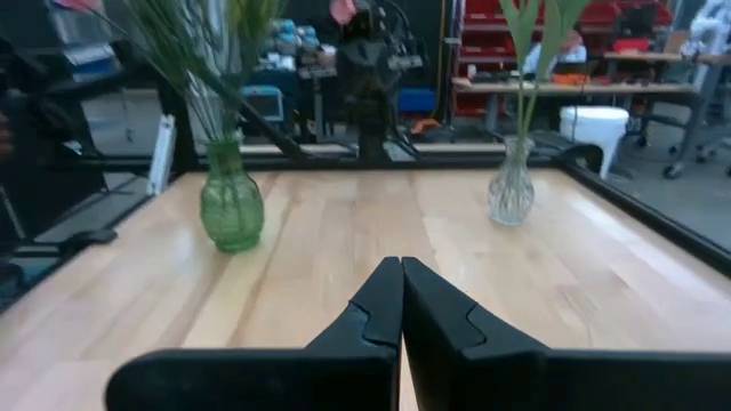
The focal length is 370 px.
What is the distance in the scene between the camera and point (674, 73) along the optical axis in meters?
3.120

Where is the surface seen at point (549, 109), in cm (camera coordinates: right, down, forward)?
(162.2, -87.3, 325.9)

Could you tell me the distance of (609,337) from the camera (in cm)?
30.8

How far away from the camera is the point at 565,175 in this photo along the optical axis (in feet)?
2.256

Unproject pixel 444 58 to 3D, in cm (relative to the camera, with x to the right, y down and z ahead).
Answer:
(84.4, -161.9, 400.8)

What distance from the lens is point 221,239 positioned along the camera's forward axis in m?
0.420

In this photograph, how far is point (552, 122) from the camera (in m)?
3.291

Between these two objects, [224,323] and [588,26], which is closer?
[224,323]

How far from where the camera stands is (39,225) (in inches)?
89.71

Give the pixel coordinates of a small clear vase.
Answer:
(511, 195)

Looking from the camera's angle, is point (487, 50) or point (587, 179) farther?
point (487, 50)

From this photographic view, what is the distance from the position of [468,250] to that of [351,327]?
1.299 ft

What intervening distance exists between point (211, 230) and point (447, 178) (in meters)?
0.418

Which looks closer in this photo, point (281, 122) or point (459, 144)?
point (459, 144)

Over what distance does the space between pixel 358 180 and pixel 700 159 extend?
428.4cm

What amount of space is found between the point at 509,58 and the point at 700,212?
2.226 meters

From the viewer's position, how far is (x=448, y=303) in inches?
2.93

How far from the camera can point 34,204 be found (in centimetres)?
225.0
